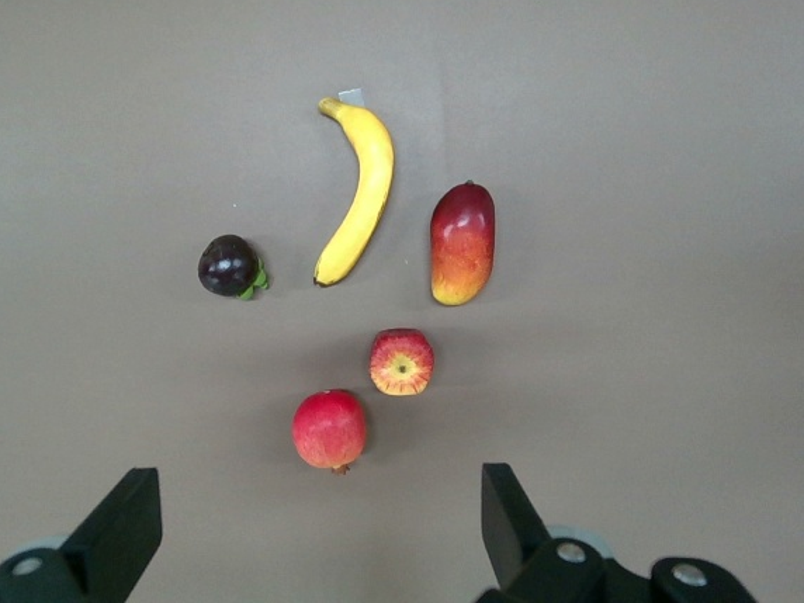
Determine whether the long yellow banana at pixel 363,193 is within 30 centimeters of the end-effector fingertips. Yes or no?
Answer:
no
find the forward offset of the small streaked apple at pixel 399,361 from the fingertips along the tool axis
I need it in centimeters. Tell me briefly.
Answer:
36.1 centimeters ahead.
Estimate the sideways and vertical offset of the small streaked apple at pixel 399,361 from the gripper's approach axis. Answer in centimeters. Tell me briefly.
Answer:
Move the gripper 5.0 centimeters right and 5.7 centimeters down.
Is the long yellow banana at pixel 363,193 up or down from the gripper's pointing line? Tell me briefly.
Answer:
Shift up.
